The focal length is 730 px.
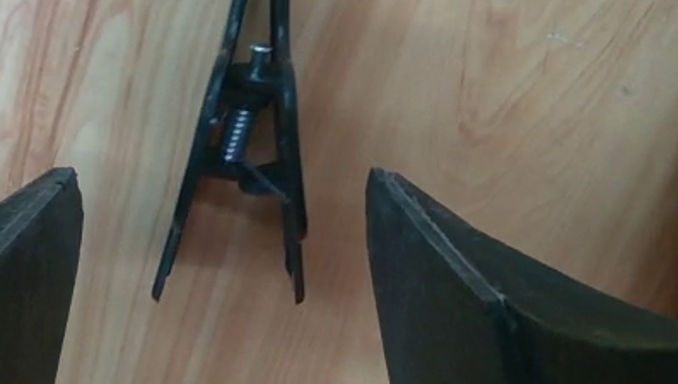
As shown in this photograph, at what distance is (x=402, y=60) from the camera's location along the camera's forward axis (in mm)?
176

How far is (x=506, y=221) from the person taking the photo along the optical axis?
8.00 inches

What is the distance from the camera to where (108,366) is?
0.656 ft

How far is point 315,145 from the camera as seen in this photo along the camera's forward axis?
0.182m

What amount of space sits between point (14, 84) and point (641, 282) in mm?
175

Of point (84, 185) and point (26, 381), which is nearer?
point (26, 381)

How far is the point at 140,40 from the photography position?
16.0 cm

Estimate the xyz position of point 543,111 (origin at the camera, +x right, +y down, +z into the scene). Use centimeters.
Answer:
(5.0, -2.1, 19.0)

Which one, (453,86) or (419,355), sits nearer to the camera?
(419,355)

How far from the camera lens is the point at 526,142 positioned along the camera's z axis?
0.193 metres

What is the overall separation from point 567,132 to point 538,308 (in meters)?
0.118

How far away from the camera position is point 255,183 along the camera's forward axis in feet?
0.563

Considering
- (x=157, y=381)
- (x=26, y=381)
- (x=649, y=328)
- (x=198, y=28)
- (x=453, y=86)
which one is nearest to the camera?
(x=649, y=328)

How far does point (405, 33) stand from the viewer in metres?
0.173

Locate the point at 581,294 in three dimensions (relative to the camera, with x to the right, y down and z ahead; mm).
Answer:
(28, 12, 94)

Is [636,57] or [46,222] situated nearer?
[46,222]

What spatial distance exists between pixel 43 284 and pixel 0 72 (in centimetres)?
6.4

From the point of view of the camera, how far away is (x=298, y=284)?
0.197 meters

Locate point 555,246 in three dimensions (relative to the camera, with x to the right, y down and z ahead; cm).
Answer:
(5.7, 1.4, 21.0)

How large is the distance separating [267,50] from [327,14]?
1.6 cm

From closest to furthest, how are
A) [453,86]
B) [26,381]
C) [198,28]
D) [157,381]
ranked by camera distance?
[26,381] < [198,28] < [453,86] < [157,381]

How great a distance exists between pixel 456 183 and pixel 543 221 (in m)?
0.028

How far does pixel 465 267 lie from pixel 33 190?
77mm
